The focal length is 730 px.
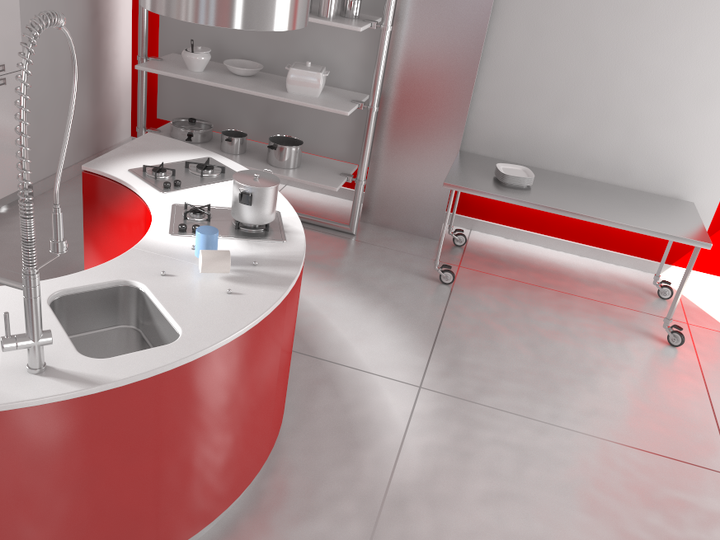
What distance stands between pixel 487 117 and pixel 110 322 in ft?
10.6

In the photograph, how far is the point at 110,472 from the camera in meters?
2.10

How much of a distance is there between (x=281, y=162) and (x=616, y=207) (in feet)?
7.09

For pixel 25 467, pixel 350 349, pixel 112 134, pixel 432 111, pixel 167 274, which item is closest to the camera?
pixel 25 467

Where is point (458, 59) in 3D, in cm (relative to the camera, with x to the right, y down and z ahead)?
(63, -136, 477)

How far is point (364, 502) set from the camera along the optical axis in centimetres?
292

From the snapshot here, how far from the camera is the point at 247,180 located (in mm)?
2848

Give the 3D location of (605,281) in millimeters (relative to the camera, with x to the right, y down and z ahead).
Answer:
(1711, 81, 5140)

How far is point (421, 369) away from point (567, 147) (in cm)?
201

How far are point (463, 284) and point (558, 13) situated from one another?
178cm

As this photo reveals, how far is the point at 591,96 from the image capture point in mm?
4721

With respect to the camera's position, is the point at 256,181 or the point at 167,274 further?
the point at 256,181

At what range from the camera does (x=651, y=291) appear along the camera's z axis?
5.11 meters

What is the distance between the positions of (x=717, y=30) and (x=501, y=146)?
1.43m

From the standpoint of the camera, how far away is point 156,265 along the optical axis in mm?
2559

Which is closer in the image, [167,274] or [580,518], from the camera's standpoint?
[167,274]

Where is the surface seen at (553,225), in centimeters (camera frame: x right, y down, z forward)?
(143, -33, 544)

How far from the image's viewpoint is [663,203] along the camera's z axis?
15.4 feet

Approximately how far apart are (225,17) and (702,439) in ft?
9.78

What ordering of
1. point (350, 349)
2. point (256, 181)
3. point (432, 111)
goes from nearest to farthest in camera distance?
point (256, 181) < point (350, 349) < point (432, 111)

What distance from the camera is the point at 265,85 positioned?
15.9ft

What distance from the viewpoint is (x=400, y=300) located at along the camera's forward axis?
4.44 metres

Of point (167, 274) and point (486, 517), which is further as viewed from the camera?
point (486, 517)
